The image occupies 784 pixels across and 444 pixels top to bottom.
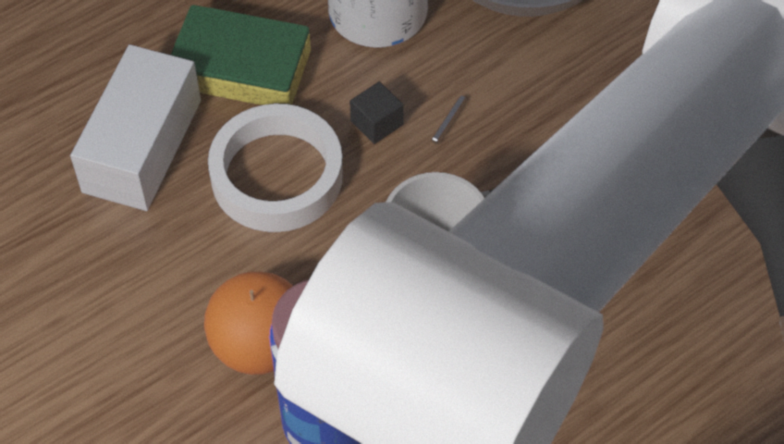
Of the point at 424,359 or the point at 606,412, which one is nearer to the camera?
the point at 424,359

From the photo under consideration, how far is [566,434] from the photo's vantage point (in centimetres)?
106.9

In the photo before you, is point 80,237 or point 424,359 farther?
point 80,237

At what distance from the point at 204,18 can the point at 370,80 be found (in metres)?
0.14

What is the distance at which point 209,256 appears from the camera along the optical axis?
1144 mm

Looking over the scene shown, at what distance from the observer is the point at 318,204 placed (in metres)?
1.15

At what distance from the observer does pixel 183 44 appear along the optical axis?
3.972ft

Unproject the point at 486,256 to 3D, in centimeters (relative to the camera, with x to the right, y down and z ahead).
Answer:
(3.4, 1.3, 57.6)

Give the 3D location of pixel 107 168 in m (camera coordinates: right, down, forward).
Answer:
(-0.202, -0.038, 1.131)

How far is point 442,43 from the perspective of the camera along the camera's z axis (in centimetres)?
124.7

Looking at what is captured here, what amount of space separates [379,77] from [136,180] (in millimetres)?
214

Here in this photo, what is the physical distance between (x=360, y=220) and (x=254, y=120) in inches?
24.55

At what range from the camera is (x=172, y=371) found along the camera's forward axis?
109.6 centimetres

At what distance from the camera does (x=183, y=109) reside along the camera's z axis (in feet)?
3.88

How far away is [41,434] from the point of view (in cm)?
107.1

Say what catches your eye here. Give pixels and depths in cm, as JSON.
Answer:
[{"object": "block", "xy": [376, 112], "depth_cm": 117.6}]

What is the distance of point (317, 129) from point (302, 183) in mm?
41

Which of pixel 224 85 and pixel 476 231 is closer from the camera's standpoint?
pixel 476 231
